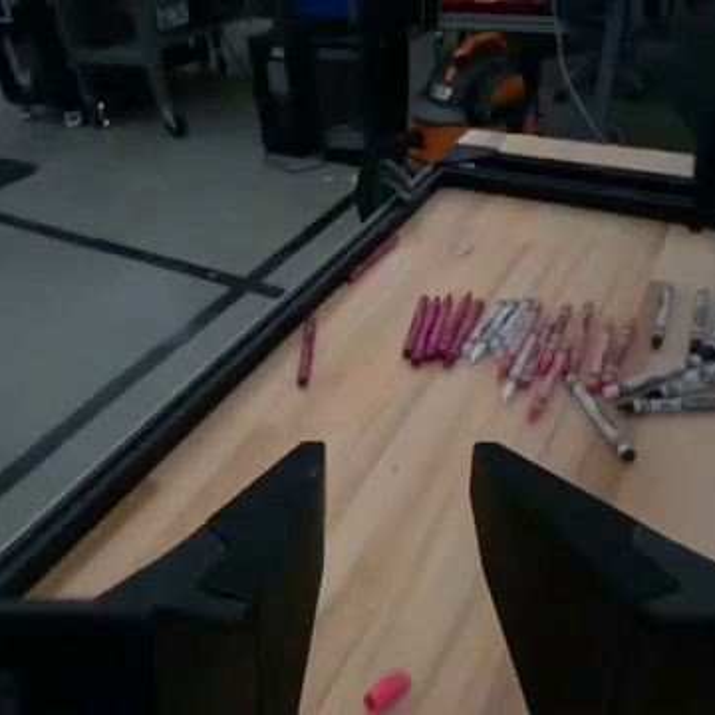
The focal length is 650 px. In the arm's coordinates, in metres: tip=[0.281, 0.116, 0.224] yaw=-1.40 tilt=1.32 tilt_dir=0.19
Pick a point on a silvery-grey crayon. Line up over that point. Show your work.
Silvery-grey crayon: at (614, 437)
Where the gripper would land: below the image
Error right in the image ≈ 0.145 m
Error up in the image ≈ 0.234 m
Image right, in the arm's axes = (cos(yaw), sin(yaw)) = (cos(-1.40), sin(-1.40)) = (0.170, -0.985)
Image up, in the arm's axes = (-sin(yaw), cos(yaw)) = (0.985, 0.170)
Move = error right · image right + error up · image up = 0.145 · (0.170, -0.985) + 0.234 · (0.985, 0.170) = (0.255, -0.103) m
Goal = tip + move = (0.281, 0.116) + (0.255, -0.103) = (0.536, 0.013) m
Length of the move = √(0.255² + (-0.103)²) = 0.275 m
Already lined up (within 0.02 m)? 0.275 ≥ 0.02, so no
